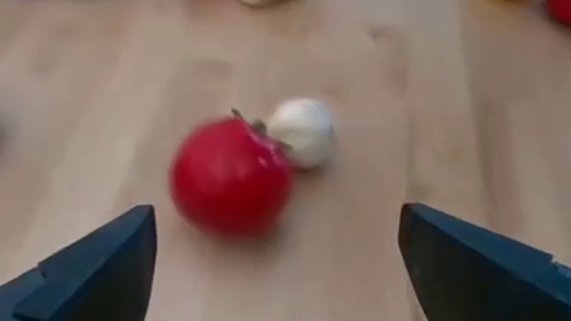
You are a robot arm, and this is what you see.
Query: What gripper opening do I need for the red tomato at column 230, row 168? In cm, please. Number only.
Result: 6.6
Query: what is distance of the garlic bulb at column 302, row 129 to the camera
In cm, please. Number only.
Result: 29.2
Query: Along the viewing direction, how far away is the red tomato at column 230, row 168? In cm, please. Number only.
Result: 24.8
